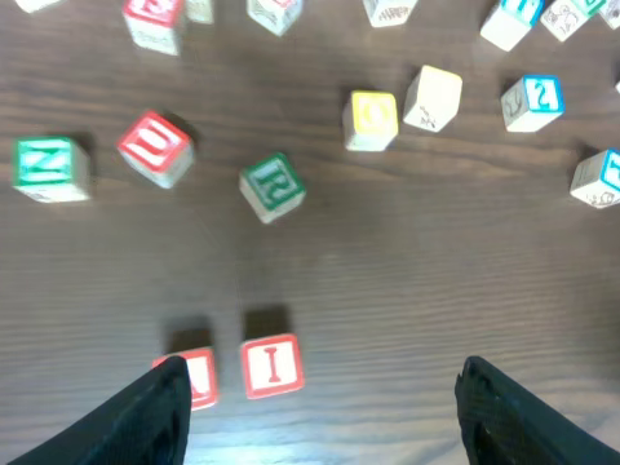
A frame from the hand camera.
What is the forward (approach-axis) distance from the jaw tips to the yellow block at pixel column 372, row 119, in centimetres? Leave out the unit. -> 21.2
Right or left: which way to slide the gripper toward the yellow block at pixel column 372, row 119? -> right
